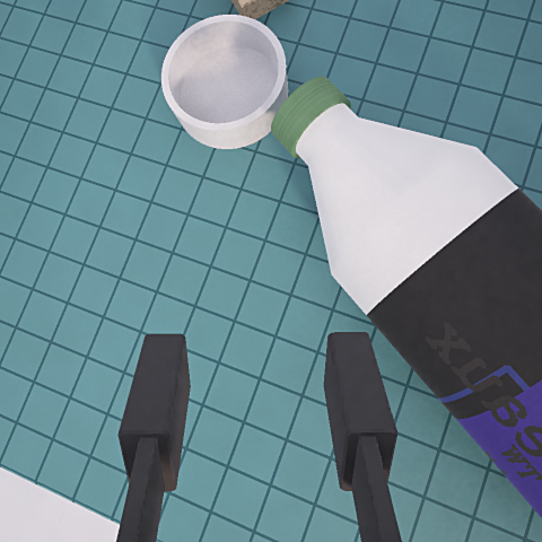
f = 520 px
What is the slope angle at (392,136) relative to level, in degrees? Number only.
40
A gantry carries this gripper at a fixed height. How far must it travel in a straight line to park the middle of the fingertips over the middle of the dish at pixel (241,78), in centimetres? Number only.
13.1
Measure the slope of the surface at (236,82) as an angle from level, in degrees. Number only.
0
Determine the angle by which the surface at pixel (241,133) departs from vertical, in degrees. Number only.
1
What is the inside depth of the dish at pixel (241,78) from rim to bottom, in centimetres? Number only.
1.8
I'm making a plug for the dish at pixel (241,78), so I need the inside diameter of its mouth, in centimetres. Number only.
5.0
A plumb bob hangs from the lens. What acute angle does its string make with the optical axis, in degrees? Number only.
12
